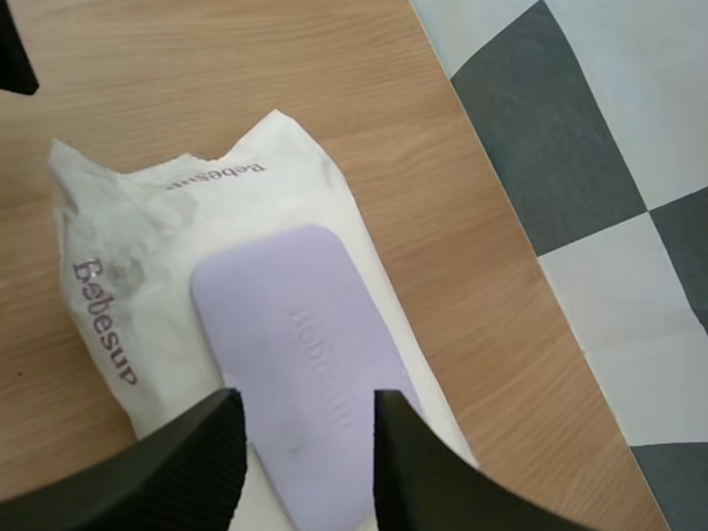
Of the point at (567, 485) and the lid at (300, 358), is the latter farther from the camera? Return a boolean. False
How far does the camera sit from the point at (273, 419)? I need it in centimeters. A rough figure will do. Around 17 centimeters.
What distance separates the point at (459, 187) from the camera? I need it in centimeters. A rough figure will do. Around 35 centimeters.
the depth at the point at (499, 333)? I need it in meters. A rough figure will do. Around 0.33 meters.
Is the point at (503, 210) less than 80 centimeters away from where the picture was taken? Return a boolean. True
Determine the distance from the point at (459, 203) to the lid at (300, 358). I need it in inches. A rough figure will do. Around 8 inches.
